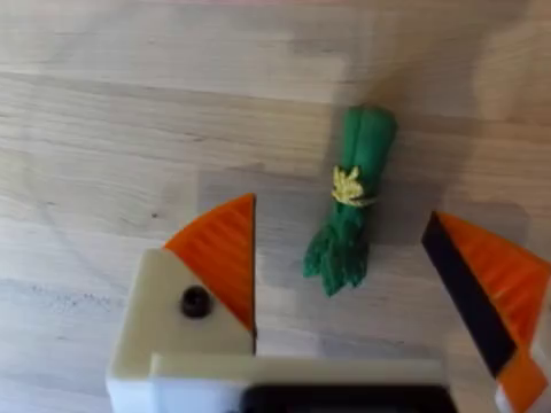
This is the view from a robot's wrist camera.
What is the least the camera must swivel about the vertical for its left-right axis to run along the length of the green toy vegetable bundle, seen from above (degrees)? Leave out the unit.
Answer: 83
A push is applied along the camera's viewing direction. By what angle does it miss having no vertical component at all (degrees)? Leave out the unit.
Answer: 70
